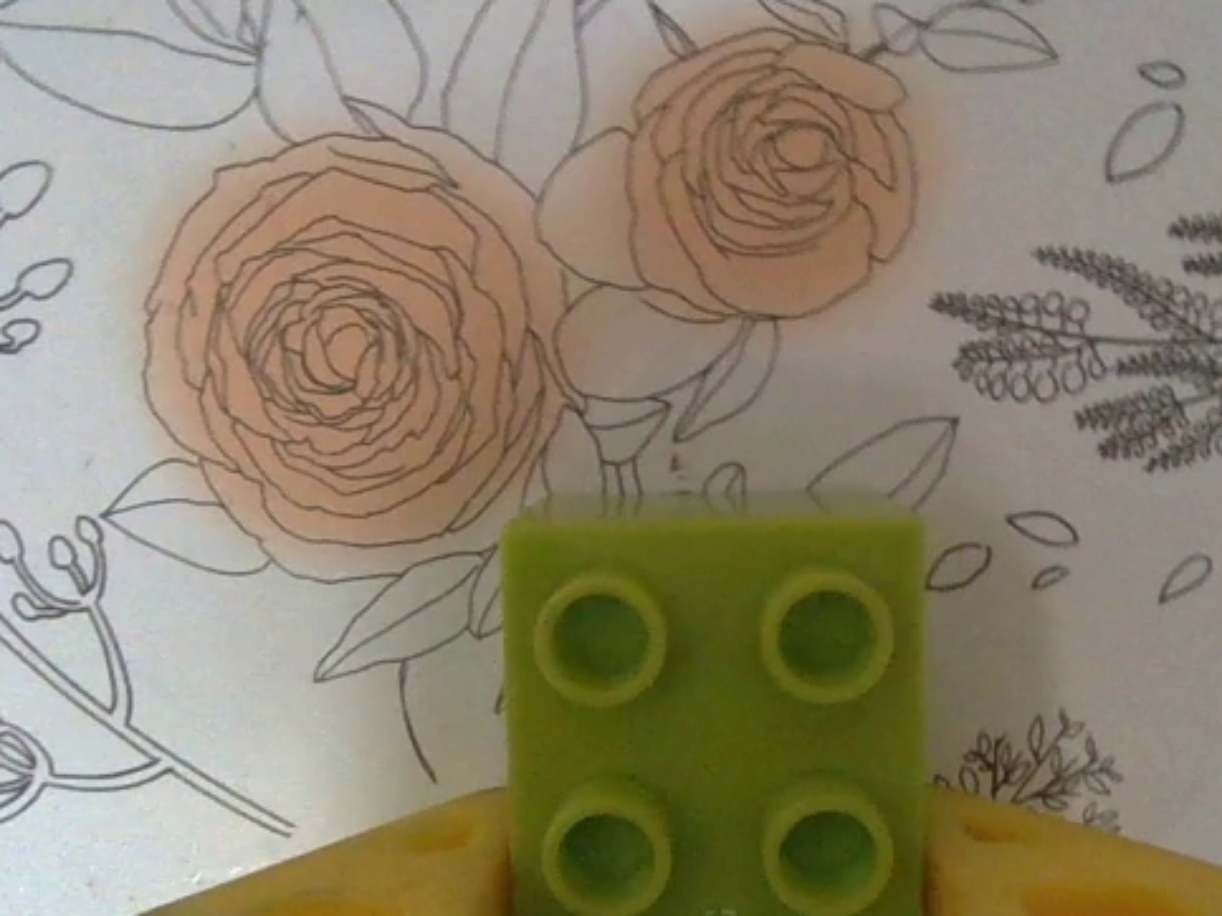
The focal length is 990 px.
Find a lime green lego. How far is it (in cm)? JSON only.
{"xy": [714, 679], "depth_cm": 7.4}
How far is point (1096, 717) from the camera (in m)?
0.09
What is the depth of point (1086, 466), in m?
0.09
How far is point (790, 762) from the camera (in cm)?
7.4
